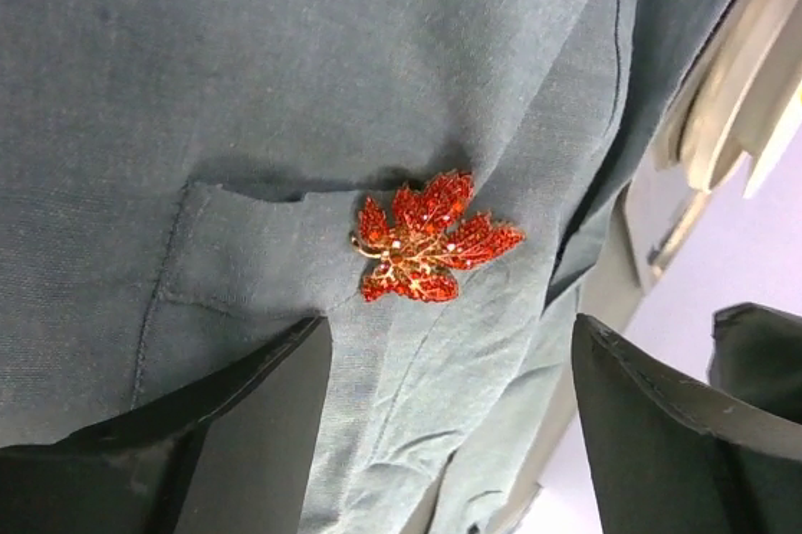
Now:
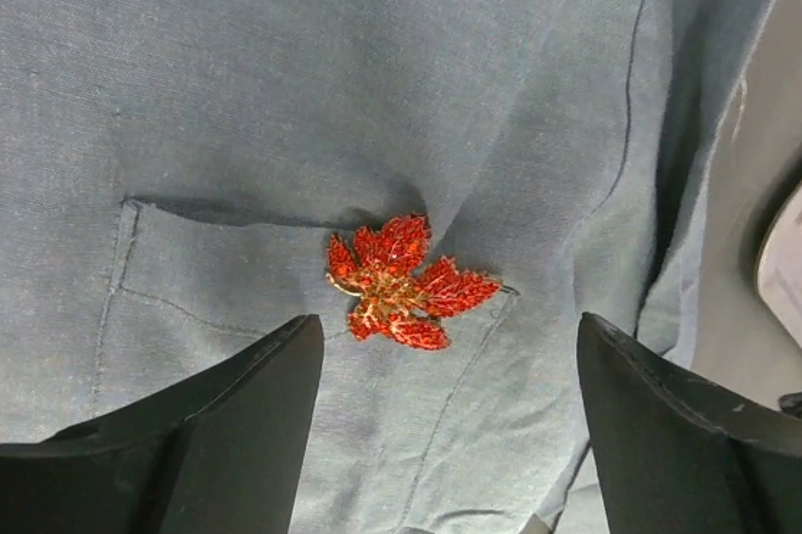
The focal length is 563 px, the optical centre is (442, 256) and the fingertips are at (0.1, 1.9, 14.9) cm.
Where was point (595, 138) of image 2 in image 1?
[596, 88]
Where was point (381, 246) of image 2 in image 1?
[423, 206]
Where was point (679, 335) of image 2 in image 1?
[599, 254]
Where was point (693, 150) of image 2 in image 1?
[645, 94]
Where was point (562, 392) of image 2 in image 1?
[530, 319]
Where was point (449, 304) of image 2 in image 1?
[476, 257]
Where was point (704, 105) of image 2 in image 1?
[662, 54]
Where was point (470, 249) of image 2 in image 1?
[494, 200]
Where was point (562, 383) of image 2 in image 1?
[533, 312]
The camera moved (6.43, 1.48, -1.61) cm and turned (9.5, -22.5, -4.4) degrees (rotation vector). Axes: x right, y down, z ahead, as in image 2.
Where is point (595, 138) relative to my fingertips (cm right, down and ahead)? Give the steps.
Same point in image 1: (596, 88)
Lens distortion: small
Corrected for the turn = (596, 88) rotated by (-9.5, 22.5, 4.4) degrees = (879, 185)
Parallax in x = 879 - 595 = 284 px
Pixels from centre = 879 - 442 = 437 px
Depth = (focal length * move right - pixels from centre * move ahead) / parallax = (563 * 6.43 - 437 * (-1.61)) / 284 = (3620.09 - (-703.57)) / 284 = 4323.66 / 284 = 15.2 cm
Right of the camera = (x - centre x) * depth / focal length = (595 - 442) * 15.2 / 563 = 4.1 cm
Down from the camera = (y - centre y) * depth / focal length = (138 - 256) * 15.2 / 563 = -3.2 cm
From the fingertips = (right, down, depth) - fingertips = (4.1, -3.2, 15.2) - (0.1, 1.9, 14.9) = (4.0, -5.1, 0.3) cm
Between the fingers? no
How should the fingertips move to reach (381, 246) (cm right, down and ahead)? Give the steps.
Same point in image 1: (423, 206)
Lens distortion: small
Corrected for the turn = (423, 206) rotated by (-9.5, 22.5, 4.4) degrees = (654, 308)
Parallax in x = 654 - 381 = 273 px
Pixels from centre = 654 - 442 = 212 px
Depth = (focal length * move right - pixels from centre * move ahead) / parallax = (563 * 6.43 - 212 * (-1.61)) / 273 = (3620.09 - (-341.32)) / 273 = 3961.41 / 273 = 14.5 cm
Right of the camera = (x - centre x) * depth / focal length = (381 - 442) * 14.5 / 563 = -1.6 cm
Down from the camera = (y - centre y) * depth / focal length = (246 - 256) * 14.5 / 563 = -0.3 cm
From the fingertips = (right, down, depth) - fingertips = (-1.6, -0.3, 14.5) - (0.1, 1.9, 14.9) = (-1.7, -2.2, -0.4) cm
Between the fingers? maybe
